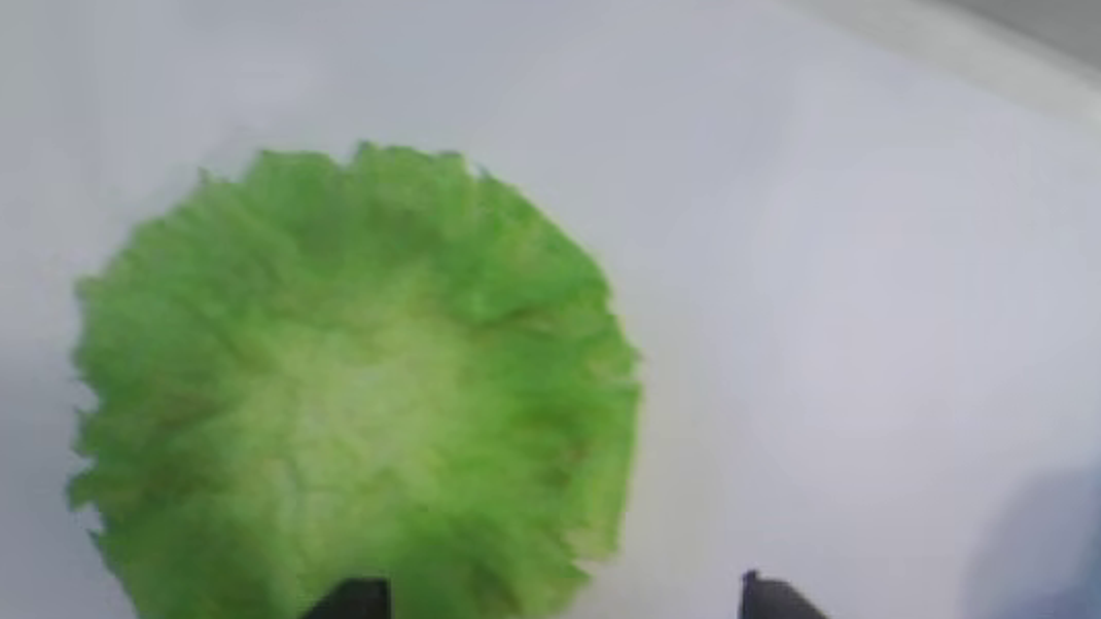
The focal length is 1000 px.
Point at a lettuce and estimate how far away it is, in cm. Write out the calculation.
Position in the image: (357, 408)
Edge pixels: (92, 408), (635, 438)
Span in pixels = sqrt((635 - 92)**2 + (438 - 408)**2) = 544 px
True span ~ 11.3 cm
Distance = focal length * true span / span in pixels = 1000 * 11.3 / 544 = 20.8 cm
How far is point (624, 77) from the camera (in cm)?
22.0
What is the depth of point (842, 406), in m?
0.22
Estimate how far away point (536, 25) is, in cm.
22.0
